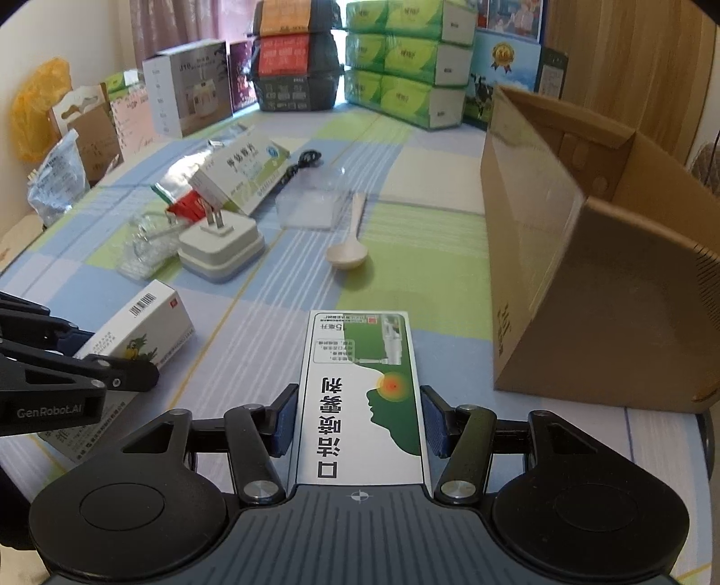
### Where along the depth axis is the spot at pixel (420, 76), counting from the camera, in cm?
about 46.5 cm

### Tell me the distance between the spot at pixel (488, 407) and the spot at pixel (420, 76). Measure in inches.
about 21.0 in

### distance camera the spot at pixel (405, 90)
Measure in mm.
about 504 mm

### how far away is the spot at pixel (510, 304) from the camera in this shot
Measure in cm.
about 19.3 cm

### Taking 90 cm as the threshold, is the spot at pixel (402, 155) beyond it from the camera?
no

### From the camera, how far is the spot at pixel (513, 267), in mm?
about 195 mm

